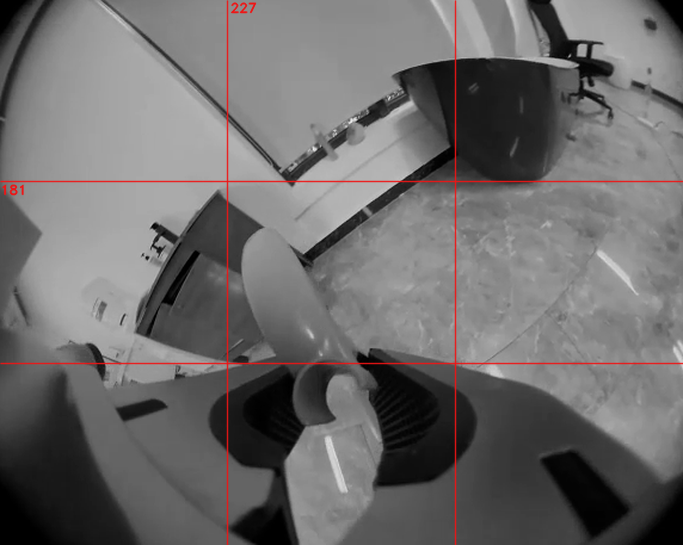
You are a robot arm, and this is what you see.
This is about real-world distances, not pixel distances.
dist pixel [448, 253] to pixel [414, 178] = 63 centimetres
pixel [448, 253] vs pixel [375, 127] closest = pixel [448, 253]
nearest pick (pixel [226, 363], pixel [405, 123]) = pixel [405, 123]
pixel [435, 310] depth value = 68 centimetres
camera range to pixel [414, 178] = 108 centimetres
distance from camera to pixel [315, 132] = 82 centimetres
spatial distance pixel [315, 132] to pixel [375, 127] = 38 centimetres
